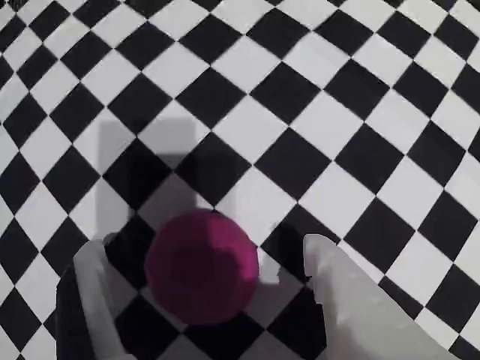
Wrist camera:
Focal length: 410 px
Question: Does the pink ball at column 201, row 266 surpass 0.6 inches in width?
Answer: Yes

